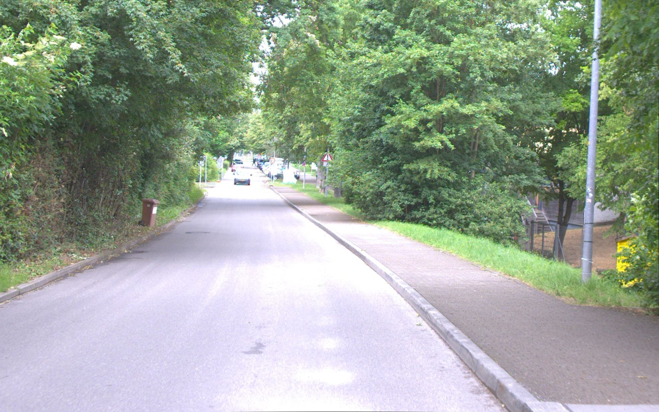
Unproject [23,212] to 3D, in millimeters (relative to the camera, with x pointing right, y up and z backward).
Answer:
(-5115, -179, -19813)

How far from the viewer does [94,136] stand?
23057 millimetres

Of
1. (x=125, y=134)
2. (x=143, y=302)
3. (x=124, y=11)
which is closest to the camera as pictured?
(x=143, y=302)

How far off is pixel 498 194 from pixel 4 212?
28.9 m

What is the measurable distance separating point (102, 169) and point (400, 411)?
68.4 feet

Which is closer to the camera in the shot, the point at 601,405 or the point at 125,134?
the point at 601,405

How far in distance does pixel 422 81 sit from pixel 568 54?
10.7m

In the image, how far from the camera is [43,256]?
21581 millimetres

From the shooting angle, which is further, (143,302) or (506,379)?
(143,302)

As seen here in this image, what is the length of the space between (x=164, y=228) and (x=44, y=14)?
63.4ft

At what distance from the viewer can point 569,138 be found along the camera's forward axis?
5149cm

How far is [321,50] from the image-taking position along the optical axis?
65.5 meters

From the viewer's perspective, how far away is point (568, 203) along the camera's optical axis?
55339 millimetres

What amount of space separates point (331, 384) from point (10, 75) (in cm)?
1042

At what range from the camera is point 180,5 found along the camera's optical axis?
24.5 m

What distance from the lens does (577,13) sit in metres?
54.0

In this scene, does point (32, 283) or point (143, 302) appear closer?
point (143, 302)

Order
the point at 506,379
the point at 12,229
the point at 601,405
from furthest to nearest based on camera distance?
the point at 12,229 → the point at 506,379 → the point at 601,405

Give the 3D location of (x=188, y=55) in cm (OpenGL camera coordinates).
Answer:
(-289, 303, -2455)

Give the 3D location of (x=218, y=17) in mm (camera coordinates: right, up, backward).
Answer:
(-2235, 3777, -24264)

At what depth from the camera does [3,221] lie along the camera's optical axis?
18.7 metres

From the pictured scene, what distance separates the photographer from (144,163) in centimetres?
3263

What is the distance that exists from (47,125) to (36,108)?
1.36 meters
